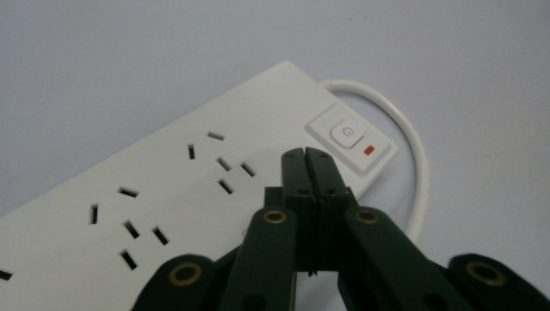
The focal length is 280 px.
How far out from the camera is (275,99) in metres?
0.149

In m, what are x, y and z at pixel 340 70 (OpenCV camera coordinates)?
(0.049, -0.062, 0.207)

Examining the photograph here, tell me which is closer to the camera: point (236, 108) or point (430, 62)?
point (236, 108)

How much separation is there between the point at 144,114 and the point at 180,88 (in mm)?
29

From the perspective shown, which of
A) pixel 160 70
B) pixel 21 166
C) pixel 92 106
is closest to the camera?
pixel 21 166

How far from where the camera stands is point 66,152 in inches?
5.60

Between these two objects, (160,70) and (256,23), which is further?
(256,23)

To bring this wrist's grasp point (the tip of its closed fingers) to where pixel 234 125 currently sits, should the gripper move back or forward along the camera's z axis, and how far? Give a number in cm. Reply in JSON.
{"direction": "forward", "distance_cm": 2.4}

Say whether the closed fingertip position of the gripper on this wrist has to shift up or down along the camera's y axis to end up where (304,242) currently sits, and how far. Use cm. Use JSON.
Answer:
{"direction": "down", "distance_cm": 1.8}

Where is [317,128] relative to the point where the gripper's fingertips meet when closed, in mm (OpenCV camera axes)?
(11, -20, 28)

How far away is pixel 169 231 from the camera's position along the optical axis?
10.6 centimetres

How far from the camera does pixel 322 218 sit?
0.077 meters

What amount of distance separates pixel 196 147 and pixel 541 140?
23.7 cm

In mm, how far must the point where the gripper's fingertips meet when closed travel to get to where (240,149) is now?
32

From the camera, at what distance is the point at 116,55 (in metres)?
0.183

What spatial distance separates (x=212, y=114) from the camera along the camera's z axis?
0.138 meters

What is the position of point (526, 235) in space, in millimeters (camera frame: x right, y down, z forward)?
(141, 45, 155)

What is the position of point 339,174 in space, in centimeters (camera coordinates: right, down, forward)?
(2.0, 0.6, 8.7)

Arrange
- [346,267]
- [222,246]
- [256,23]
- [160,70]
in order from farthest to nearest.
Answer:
[256,23]
[160,70]
[222,246]
[346,267]

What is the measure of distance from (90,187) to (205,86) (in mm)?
94

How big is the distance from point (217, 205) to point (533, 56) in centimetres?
32.1

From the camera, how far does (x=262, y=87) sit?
153 mm

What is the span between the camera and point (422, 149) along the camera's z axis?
17.0 cm

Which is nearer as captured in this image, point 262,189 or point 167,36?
point 262,189

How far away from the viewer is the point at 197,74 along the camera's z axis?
0.605 feet

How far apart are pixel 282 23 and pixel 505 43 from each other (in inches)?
8.48

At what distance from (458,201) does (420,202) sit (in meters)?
0.033
